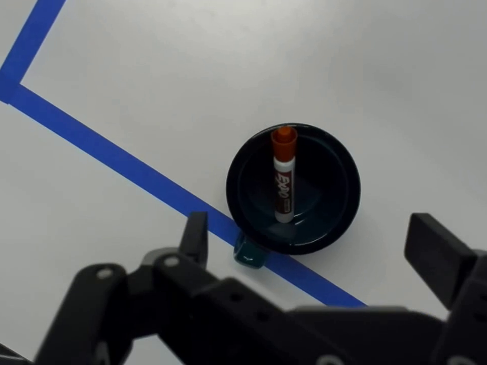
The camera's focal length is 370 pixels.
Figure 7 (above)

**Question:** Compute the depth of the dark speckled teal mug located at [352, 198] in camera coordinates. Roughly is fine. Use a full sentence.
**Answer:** The range from the camera to the dark speckled teal mug located at [352, 198] is 289 millimetres.

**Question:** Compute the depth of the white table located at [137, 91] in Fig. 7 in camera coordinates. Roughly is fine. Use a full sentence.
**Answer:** The distance from the camera to the white table located at [137, 91] in Fig. 7 comes out to 368 millimetres.

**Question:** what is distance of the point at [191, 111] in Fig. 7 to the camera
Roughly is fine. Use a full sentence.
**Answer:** Along the camera's viewing axis, the point at [191, 111] in Fig. 7 is 369 millimetres out.

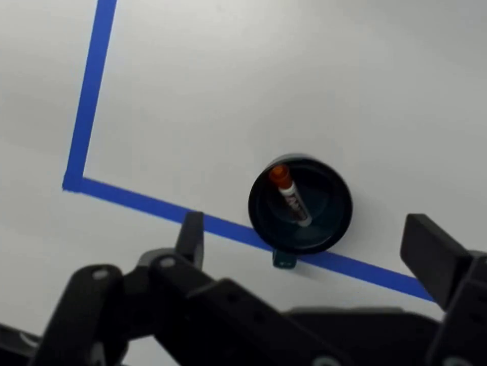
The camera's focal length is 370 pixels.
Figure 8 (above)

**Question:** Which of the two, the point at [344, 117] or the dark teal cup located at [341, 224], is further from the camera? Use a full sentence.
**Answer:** In terms of distance to the camera, between the point at [344, 117] and the dark teal cup located at [341, 224] the larger belongs to the point at [344, 117].

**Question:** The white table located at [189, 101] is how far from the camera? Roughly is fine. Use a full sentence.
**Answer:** Relative to the camera, the white table located at [189, 101] sits at a depth of 456 millimetres.

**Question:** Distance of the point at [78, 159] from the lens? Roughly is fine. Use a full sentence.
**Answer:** In camera coordinates, the point at [78, 159] has a depth of 486 millimetres.

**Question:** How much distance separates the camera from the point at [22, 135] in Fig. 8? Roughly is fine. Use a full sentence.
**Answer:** Looking through the camera, the point at [22, 135] in Fig. 8 is about 488 millimetres away.

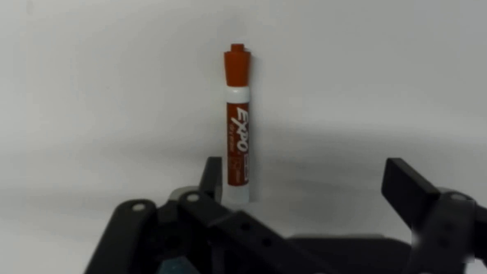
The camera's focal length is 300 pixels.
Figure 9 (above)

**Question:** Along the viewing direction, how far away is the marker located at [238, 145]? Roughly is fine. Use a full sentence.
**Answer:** In this image, the depth of the marker located at [238, 145] is roughly 207 millimetres.

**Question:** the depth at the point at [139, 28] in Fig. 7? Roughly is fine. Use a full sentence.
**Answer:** The camera depth at the point at [139, 28] in Fig. 7 is 360 millimetres.

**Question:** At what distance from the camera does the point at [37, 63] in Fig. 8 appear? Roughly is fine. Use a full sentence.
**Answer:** The image puts the point at [37, 63] in Fig. 8 at a depth of 467 millimetres.

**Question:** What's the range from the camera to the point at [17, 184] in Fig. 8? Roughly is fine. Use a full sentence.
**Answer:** From the look of it, the point at [17, 184] in Fig. 8 is 503 millimetres from the camera.

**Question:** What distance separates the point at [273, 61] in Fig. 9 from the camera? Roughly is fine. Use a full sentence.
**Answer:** The image puts the point at [273, 61] in Fig. 9 at a depth of 209 millimetres.

